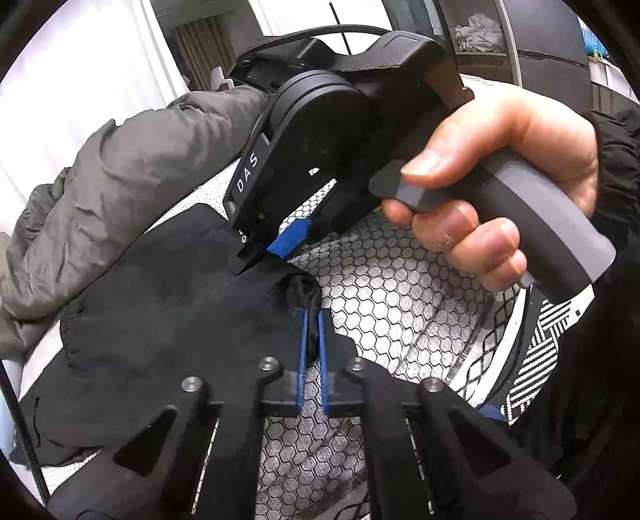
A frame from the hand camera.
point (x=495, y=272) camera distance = 8.7 centimetres
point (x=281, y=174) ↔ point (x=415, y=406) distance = 11.5 centimetres
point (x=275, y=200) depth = 13.4 centimetres
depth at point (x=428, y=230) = 10.2 centimetres
